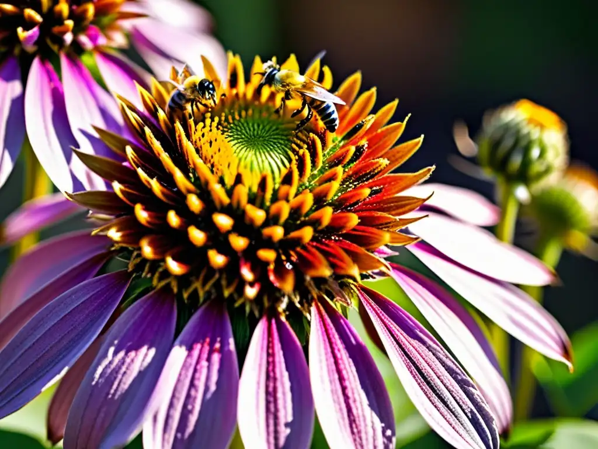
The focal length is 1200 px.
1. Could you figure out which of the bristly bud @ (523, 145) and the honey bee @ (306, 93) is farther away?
bristly bud
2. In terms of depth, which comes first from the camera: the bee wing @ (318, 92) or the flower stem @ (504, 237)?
bee wing
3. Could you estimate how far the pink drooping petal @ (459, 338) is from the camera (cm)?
15.5
